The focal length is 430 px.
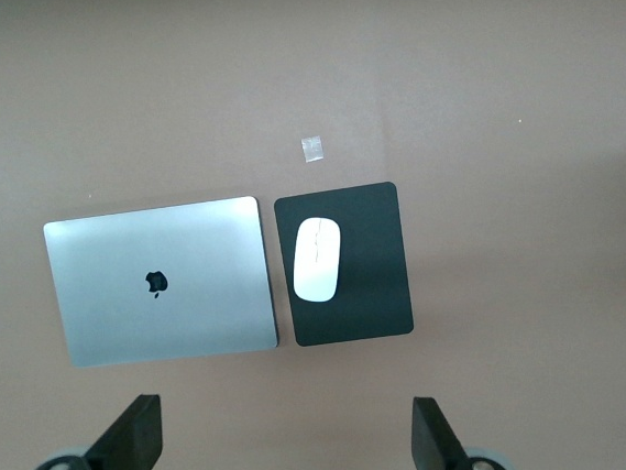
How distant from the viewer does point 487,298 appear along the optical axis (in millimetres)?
569

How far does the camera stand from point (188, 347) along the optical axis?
59.7 cm

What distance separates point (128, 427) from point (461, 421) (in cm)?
57.3

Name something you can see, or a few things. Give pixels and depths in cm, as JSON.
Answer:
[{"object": "laptop", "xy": [157, 280], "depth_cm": 58.8}]

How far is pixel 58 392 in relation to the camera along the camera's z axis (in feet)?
2.06

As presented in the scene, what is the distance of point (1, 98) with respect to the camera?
0.58 metres

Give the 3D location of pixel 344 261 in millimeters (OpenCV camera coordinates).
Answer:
(43, 36, 575)

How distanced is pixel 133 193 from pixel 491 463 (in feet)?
1.89

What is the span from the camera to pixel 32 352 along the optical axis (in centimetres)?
62.3

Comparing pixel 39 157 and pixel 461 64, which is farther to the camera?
pixel 39 157

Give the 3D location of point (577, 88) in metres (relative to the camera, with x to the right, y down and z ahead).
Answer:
(0.330, -0.183, 0.532)

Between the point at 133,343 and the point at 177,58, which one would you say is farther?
the point at 133,343

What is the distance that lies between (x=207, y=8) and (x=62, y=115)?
0.24 metres

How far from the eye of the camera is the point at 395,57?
1.783 feet

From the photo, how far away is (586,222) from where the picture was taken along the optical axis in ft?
1.80

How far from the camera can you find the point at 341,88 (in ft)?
1.81

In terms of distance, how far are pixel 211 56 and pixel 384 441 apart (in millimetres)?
580

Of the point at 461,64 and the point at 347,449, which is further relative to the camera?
the point at 347,449
